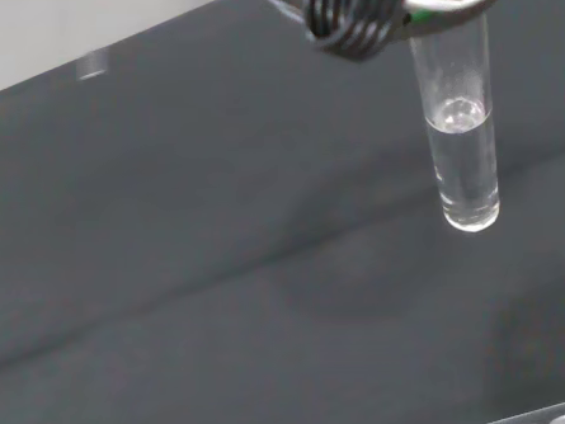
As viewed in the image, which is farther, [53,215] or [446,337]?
[53,215]

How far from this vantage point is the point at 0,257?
0.64 meters

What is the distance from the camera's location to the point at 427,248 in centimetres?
48.9

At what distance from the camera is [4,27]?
93.4 centimetres

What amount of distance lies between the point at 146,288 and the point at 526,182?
0.891ft

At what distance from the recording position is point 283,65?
65.9 centimetres

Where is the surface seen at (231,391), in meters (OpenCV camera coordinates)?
(-0.031, 0.110, 0.479)

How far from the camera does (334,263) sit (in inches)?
20.05

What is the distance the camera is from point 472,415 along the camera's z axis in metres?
0.41

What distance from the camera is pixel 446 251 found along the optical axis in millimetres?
482

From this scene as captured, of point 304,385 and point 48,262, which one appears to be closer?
point 304,385

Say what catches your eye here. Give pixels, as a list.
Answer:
- clear test tube [462, 152]

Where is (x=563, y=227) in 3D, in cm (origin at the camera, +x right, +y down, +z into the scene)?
(16.9, 1.0, 46.2)

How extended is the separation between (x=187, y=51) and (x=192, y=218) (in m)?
0.21

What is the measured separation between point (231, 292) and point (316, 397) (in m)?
0.11

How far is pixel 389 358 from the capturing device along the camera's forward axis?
0.45m

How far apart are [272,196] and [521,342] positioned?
216 millimetres

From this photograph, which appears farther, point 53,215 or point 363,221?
point 53,215
